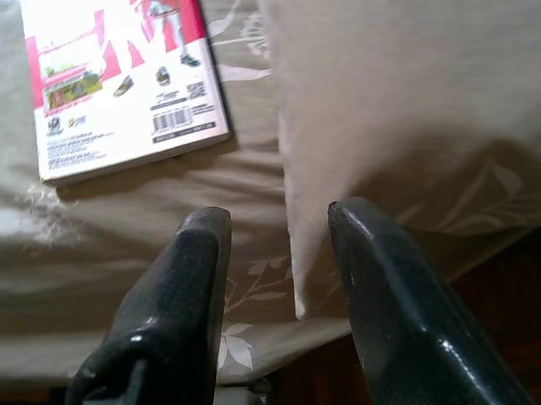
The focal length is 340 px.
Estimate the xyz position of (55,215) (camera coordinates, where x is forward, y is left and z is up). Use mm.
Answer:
(265, 167, -12)

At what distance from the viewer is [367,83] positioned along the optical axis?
0.16 m

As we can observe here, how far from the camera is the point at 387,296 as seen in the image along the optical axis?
0.205 feet

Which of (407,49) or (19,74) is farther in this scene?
(19,74)

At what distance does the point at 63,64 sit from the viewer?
11.42 inches

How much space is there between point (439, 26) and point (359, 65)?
0.04m

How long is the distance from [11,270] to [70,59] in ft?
0.61

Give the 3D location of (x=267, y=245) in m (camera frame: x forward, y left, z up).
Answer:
(0.271, 0.001, -0.036)

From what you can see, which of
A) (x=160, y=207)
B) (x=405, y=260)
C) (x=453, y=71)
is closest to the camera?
(x=405, y=260)

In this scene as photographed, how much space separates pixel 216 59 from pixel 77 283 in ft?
0.74

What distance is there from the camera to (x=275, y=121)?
0.855 feet

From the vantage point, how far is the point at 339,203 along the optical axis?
0.321 ft

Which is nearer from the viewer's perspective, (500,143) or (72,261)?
(500,143)

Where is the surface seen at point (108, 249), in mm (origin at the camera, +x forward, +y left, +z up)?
(275, 130, -40)

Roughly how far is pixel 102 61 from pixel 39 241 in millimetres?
158

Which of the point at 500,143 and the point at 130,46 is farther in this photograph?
the point at 130,46

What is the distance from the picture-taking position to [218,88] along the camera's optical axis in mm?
269

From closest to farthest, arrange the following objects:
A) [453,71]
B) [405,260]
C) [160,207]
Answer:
1. [405,260]
2. [453,71]
3. [160,207]

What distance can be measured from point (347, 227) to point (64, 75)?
0.990 ft

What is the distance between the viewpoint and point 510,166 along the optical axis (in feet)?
0.54

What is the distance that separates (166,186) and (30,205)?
4.27 inches

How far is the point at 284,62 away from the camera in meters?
0.20

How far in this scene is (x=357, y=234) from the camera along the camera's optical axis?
78mm
